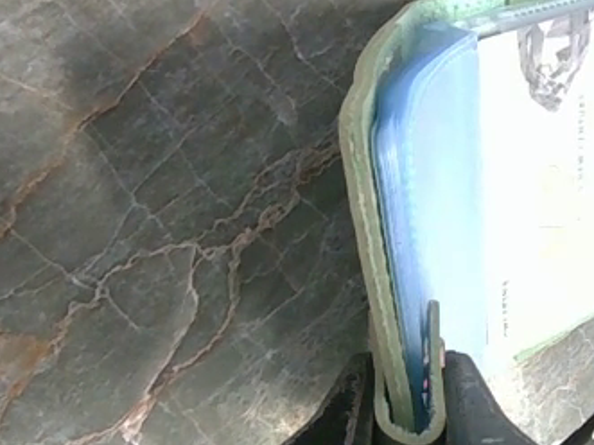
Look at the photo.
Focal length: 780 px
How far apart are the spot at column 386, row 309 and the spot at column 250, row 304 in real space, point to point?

Around 5.6 cm

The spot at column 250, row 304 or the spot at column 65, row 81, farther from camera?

The spot at column 250, row 304

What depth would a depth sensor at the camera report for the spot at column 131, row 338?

Around 15.1 cm

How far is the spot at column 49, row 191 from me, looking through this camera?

Around 13.6 cm

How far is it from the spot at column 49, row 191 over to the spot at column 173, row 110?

Around 2.5 cm

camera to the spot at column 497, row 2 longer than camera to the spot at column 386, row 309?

Yep

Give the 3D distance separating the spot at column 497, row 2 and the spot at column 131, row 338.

Around 10.4 cm

